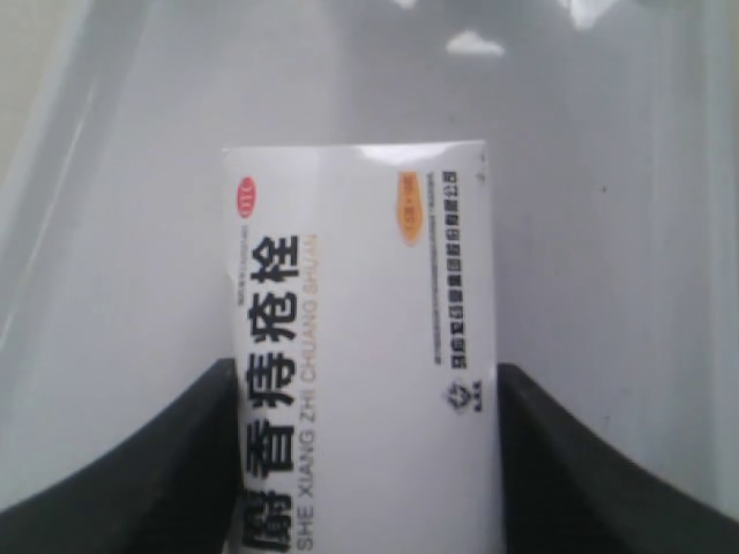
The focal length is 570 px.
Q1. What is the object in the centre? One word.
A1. Box

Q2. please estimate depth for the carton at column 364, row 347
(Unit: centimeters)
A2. 10.2 cm

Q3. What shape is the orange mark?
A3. The orange mark is an oval.

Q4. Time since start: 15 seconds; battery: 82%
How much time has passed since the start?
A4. 15 seconds

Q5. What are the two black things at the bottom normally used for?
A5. Gripping objects

